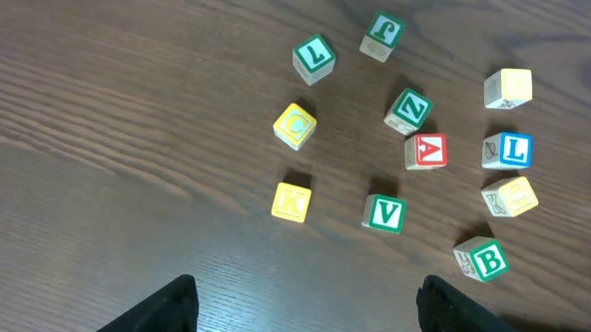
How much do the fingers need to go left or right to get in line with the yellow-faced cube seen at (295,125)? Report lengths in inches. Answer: Left by 0.4 inches.
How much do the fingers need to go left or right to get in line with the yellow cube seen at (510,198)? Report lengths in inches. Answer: Right by 7.4 inches.
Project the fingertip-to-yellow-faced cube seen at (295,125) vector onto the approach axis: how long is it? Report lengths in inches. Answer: 8.5 inches.
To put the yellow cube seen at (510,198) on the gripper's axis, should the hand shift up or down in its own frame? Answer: Down.
